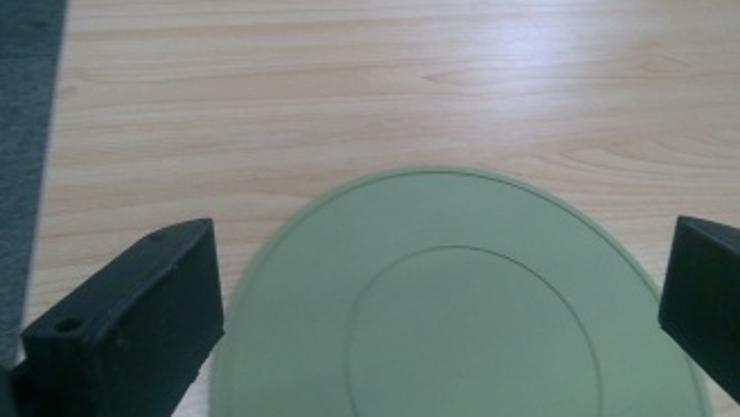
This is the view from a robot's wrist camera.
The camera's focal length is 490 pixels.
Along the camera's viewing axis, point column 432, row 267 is 17.8 centimeters out.
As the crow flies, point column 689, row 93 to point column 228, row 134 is 23.6 centimeters.
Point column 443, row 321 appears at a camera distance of 16.5 centimeters.
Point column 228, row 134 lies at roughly 20.6 centimeters from the camera.
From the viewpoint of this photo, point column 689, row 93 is 25.4 centimeters away.
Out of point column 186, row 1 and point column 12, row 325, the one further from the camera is point column 12, row 325.
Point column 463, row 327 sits 16.4 centimeters from the camera.
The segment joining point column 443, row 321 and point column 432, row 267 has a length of 2.1 centimeters.
